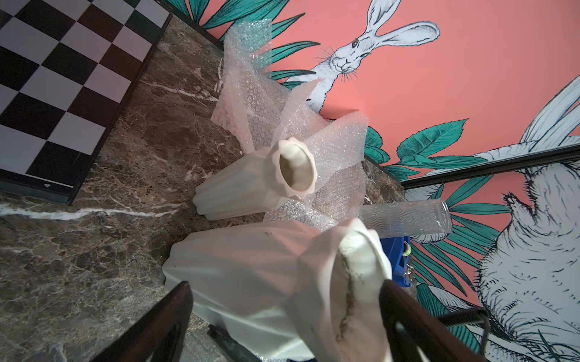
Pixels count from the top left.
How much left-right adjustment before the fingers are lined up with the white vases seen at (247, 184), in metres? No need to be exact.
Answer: left 0.03 metres
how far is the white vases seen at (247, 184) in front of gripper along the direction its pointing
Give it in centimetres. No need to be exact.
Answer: roughly 10 centimetres
